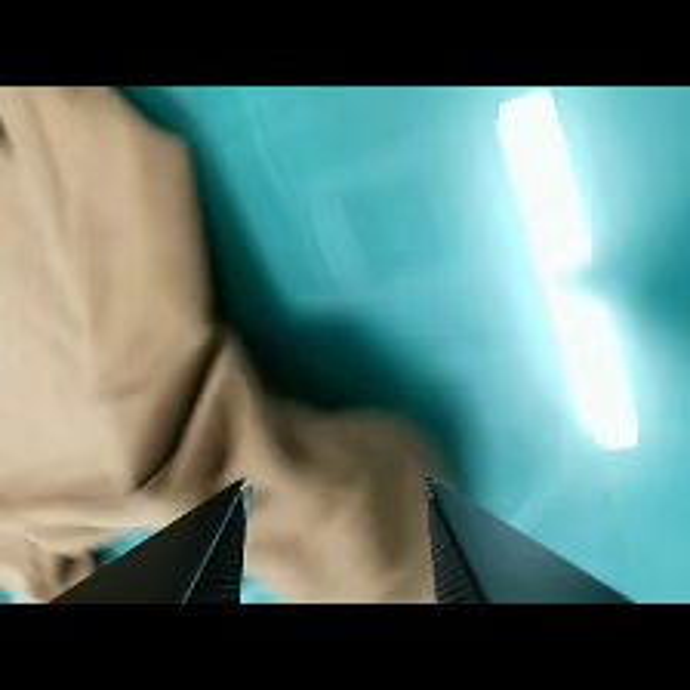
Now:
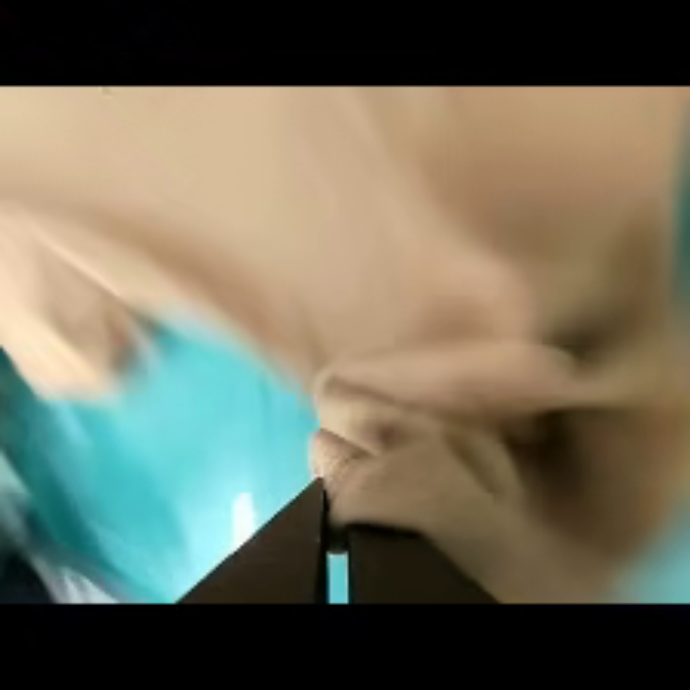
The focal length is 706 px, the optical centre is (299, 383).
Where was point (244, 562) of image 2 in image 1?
on the gripper
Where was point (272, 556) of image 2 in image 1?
on the gripper
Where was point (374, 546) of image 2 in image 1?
on the gripper
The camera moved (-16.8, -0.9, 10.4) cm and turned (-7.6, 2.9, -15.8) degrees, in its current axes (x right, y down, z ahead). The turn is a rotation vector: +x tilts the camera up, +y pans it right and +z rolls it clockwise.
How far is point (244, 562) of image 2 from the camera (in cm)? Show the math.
In image 1: it moves with the camera, so can't triangulate
Depth by eye ≈ 14.3 cm
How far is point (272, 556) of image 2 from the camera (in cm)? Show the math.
In image 1: it moves with the camera, so can't triangulate
Depth by eye ≈ 14.5 cm
